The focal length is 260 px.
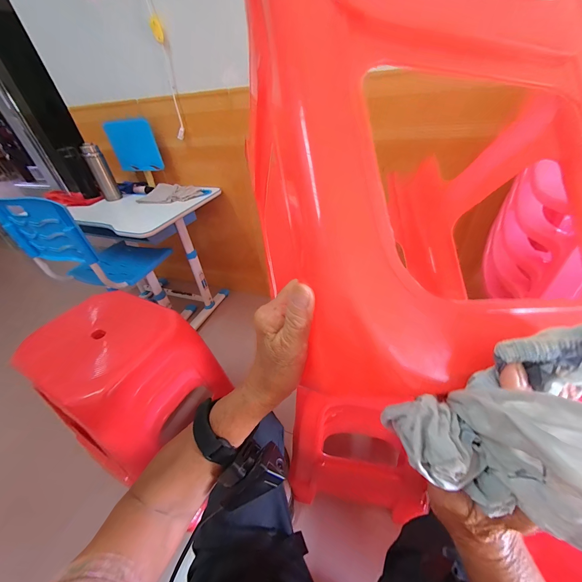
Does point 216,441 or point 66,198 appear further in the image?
point 66,198

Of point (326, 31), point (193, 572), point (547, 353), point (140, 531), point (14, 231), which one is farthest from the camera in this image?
point (14, 231)

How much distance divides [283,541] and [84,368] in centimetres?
48.8

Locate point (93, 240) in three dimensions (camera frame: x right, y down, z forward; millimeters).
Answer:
(-942, -240, 1228)

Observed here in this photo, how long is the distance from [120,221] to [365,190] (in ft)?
3.621

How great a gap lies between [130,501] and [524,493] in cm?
31.8

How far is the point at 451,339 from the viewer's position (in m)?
0.178

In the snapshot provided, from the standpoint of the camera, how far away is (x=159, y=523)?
0.816 feet

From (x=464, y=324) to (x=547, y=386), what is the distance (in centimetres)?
5.1

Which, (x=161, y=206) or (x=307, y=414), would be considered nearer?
(x=307, y=414)

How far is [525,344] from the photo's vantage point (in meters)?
0.157

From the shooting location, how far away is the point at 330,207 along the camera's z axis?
0.192 metres

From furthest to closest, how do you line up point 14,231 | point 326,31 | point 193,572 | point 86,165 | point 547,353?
1. point 86,165
2. point 14,231
3. point 193,572
4. point 326,31
5. point 547,353

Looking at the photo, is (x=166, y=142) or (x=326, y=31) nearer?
(x=326, y=31)

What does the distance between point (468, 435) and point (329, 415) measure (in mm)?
388

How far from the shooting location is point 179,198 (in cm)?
110.1

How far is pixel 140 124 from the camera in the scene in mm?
1033

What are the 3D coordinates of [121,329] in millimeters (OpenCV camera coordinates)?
(-383, 88, 581)

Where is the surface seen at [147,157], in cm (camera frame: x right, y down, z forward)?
(-65.2, -60.6, 117.0)

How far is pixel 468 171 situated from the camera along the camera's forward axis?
466mm

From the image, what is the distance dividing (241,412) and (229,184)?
1.254 meters

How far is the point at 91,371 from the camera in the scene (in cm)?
52.7

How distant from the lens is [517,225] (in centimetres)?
67.4
